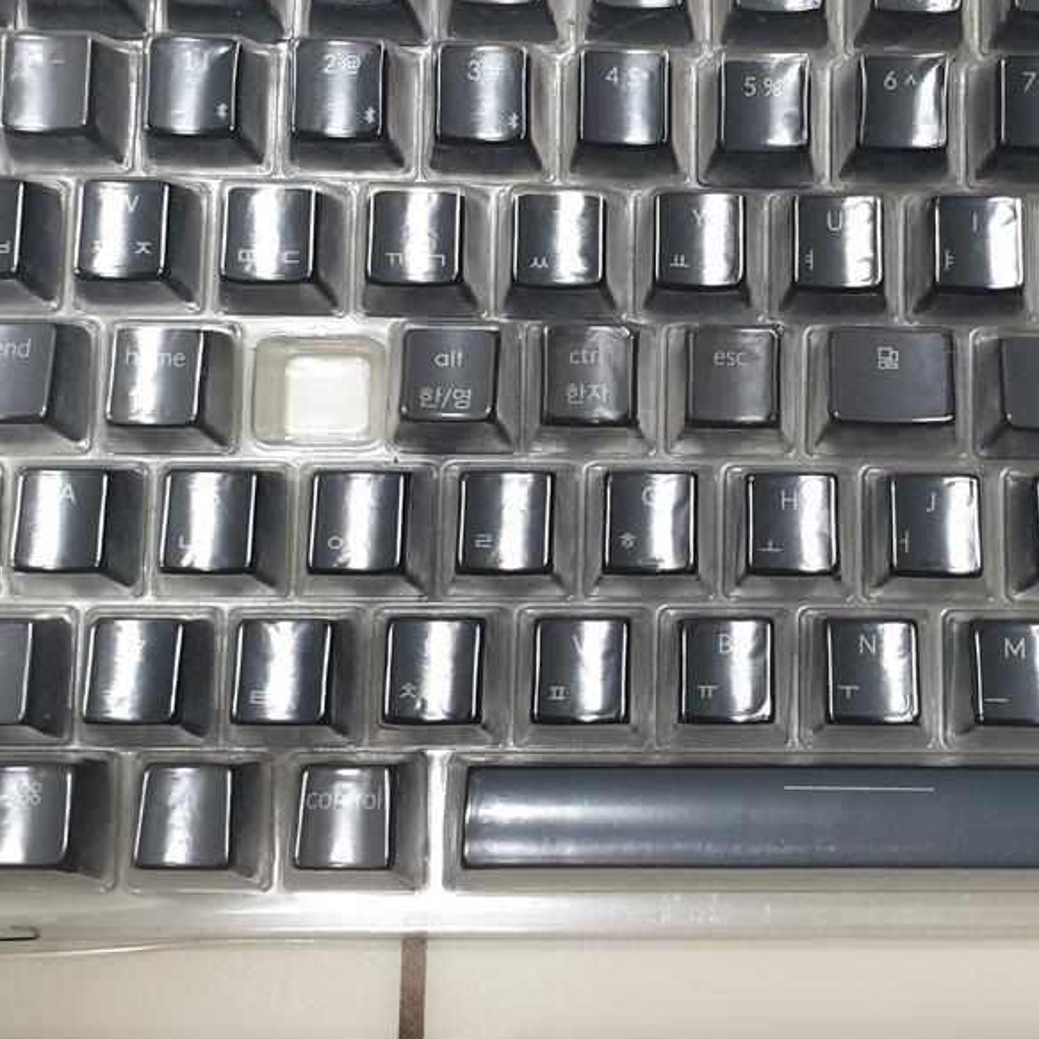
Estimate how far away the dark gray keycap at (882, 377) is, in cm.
25.6
